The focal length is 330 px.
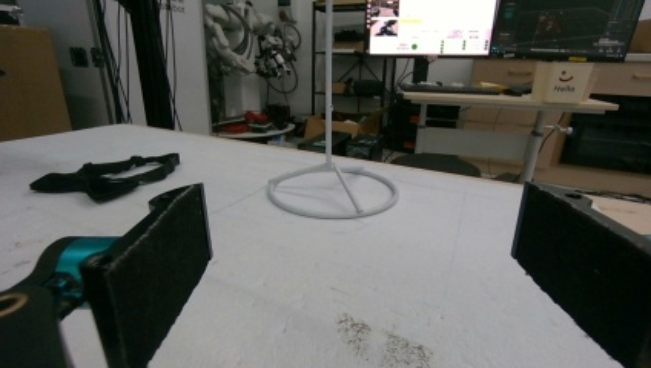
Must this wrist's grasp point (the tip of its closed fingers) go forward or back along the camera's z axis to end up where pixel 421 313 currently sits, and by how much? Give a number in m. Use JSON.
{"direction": "forward", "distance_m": 0.077}

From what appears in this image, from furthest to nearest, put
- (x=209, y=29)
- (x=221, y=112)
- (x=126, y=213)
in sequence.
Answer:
(x=221, y=112)
(x=209, y=29)
(x=126, y=213)

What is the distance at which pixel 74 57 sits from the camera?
6.458 ft

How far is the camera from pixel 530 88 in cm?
155.0

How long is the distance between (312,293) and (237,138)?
9.804ft

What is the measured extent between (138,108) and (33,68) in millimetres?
588

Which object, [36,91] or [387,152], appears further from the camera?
[387,152]

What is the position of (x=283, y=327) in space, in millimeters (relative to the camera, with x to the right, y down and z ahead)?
(-23, 77, 177)

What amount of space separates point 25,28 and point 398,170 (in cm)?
201.7

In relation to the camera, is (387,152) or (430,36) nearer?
(430,36)

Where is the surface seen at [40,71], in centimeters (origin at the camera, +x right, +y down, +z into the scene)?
(-140.8, -55.3, 163.5)

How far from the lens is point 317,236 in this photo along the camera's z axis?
0.267 m

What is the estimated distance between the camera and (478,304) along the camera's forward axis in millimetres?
198

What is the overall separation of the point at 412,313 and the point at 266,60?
3.170 meters

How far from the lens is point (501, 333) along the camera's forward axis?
0.579ft

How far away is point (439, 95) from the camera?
4.656 ft

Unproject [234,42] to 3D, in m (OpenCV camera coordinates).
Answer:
(-0.817, -1.256, 2.958)

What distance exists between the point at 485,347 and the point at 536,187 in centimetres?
11.9

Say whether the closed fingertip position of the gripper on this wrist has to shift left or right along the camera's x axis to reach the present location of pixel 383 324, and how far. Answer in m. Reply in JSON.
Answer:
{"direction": "right", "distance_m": 0.022}

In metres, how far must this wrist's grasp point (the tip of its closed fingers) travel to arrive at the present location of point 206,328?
0.118

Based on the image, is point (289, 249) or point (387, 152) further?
point (387, 152)

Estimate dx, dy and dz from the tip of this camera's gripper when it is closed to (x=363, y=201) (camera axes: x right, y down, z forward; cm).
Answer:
(2.9, 1.2, 22.4)

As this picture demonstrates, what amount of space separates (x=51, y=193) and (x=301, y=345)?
0.320 m

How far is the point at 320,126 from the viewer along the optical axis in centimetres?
281.1

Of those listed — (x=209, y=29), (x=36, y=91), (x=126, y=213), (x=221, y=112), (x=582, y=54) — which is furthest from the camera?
(x=221, y=112)

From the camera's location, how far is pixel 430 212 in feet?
1.033

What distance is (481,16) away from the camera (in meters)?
1.558
